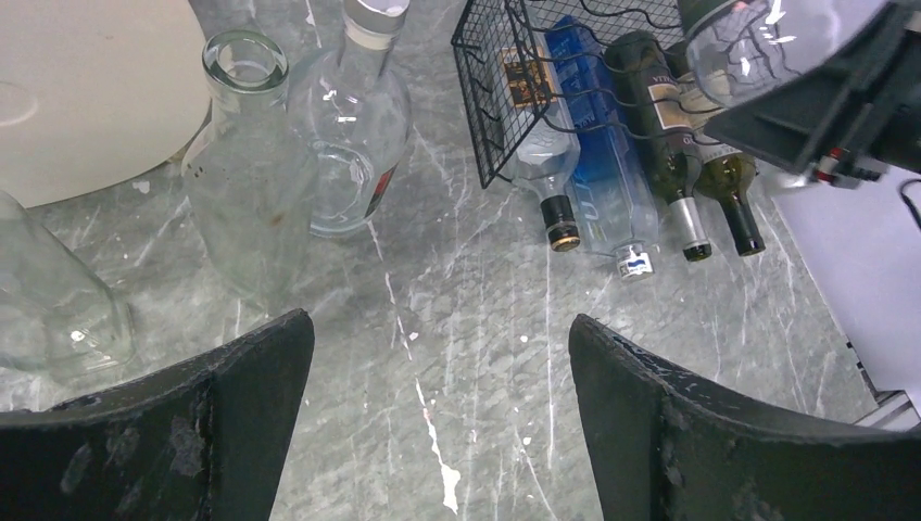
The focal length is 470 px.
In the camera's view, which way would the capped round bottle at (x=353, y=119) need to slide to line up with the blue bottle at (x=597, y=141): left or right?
right

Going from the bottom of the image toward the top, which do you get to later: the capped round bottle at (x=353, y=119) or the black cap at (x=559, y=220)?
the capped round bottle

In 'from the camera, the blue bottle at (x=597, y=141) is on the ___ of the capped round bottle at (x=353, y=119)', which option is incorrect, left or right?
left

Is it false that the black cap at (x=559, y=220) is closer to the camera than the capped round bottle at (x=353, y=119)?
yes

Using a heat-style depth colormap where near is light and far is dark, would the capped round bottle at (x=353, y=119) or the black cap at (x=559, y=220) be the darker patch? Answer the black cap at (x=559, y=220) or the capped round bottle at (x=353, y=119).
the black cap

